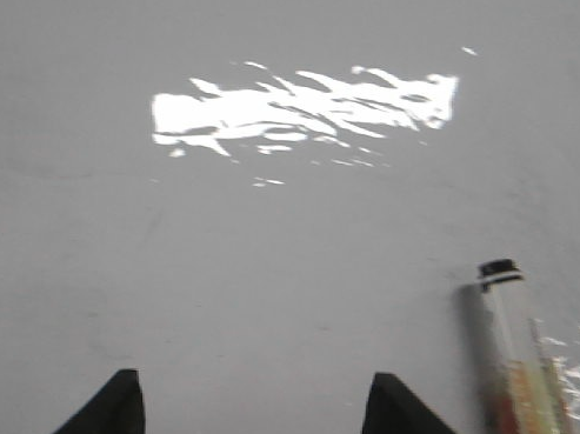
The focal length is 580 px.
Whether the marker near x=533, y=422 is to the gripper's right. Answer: yes
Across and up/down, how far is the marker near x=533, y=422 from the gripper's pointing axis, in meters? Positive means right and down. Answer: 0.102, 0.063
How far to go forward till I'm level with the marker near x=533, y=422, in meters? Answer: 0.079
